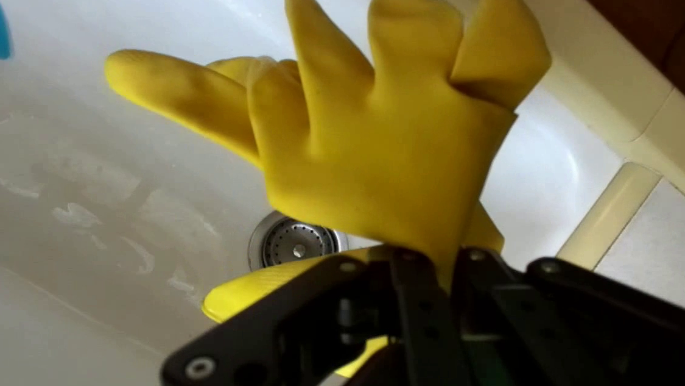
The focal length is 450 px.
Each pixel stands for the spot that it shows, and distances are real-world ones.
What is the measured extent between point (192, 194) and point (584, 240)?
37.0cm

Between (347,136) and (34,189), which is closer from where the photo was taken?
(347,136)

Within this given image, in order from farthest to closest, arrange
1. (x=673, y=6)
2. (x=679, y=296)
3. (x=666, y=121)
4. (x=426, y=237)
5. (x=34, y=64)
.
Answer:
(x=673, y=6), (x=34, y=64), (x=679, y=296), (x=666, y=121), (x=426, y=237)

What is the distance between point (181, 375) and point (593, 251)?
363 mm

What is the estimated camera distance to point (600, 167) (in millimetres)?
372

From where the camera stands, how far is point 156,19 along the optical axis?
430mm

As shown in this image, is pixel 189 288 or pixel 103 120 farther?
pixel 189 288

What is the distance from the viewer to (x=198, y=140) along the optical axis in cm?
45.9

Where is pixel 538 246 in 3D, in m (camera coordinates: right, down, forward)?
(0.168, 0.046, 0.387)

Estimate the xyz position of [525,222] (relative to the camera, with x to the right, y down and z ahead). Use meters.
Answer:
(0.163, 0.027, 0.403)

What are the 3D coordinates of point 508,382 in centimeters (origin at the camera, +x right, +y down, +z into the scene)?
(3.1, 3.6, 8.5)

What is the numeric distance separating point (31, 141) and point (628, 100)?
52.4 cm

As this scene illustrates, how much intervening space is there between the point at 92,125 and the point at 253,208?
178mm

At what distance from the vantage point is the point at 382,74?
147 millimetres

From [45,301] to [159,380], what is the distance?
457 mm

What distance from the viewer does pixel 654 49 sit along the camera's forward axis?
4.462ft

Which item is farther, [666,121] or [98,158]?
[98,158]

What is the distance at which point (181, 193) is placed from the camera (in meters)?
0.47

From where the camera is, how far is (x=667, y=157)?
34.6 cm

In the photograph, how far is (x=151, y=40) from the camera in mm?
433

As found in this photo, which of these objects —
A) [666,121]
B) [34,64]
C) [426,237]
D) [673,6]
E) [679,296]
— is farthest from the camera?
[673,6]

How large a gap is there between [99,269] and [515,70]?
0.45 meters

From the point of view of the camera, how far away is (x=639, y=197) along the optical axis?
361 millimetres
